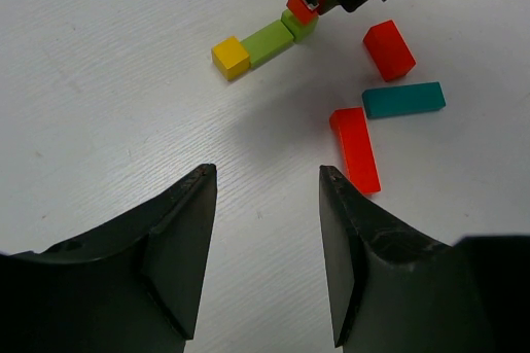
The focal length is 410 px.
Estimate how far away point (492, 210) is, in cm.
37.0
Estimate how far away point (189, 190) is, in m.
0.114
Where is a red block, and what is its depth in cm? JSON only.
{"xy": [388, 48], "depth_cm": 37.9}
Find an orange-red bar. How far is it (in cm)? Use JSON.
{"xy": [355, 147], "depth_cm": 34.6}
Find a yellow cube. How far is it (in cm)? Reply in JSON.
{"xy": [232, 58], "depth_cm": 35.5}
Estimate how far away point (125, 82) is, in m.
0.361
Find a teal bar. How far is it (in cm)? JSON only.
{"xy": [401, 98], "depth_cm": 37.8}
